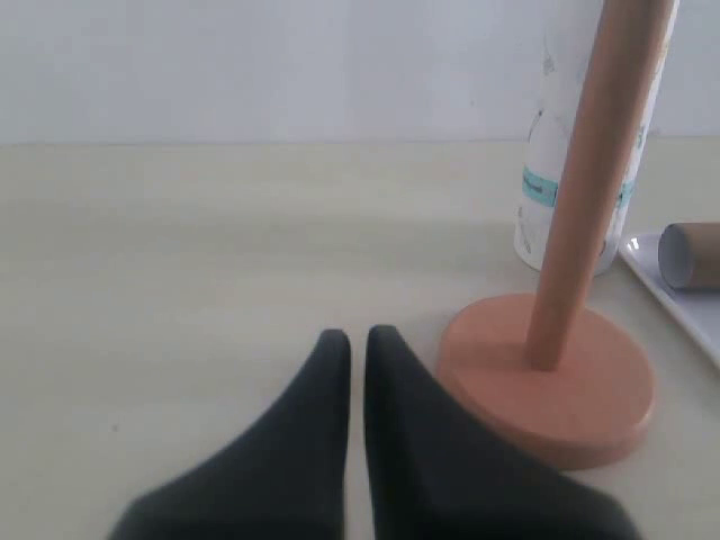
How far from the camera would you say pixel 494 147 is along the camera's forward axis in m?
0.665

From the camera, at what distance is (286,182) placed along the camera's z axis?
0.595 metres

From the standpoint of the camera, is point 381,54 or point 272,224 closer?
point 272,224

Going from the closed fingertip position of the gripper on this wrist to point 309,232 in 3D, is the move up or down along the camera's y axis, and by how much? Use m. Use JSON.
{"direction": "up", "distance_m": 0.044}

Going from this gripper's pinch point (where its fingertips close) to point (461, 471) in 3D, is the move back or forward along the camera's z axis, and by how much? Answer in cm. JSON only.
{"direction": "back", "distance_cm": 5.6}

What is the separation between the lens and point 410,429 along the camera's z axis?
0.249 ft

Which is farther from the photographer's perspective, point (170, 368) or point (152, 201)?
point (152, 201)

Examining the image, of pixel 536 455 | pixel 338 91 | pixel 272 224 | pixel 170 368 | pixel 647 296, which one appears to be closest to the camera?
pixel 536 455

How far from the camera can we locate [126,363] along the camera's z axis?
372 mm

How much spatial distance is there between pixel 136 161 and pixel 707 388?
59.1cm

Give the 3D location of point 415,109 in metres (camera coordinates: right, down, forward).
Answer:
(0.069, -0.161, 0.659)

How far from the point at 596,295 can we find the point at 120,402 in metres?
0.343

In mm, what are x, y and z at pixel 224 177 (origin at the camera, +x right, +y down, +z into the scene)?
(-147, -75, 610)

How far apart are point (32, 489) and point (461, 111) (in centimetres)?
55.1

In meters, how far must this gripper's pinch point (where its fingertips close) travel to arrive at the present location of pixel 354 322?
0.285

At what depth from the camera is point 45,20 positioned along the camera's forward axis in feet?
1.972

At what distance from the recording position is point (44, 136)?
2.230ft

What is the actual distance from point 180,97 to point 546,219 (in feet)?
1.455

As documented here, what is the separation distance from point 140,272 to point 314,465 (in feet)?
1.417

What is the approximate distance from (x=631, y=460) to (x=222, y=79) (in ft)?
1.790

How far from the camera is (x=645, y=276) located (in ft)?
1.432

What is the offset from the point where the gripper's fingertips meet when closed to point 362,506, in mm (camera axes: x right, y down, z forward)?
(1, 102, 166)

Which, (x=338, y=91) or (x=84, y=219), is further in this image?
(x=338, y=91)

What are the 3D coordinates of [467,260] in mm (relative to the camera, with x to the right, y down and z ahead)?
(93, 13, 468)

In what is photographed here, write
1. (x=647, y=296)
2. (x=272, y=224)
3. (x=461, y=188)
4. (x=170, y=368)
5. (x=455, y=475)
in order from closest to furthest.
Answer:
(x=455, y=475), (x=170, y=368), (x=647, y=296), (x=272, y=224), (x=461, y=188)

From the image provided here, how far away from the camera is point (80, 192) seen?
582mm

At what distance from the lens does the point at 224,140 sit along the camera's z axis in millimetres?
682
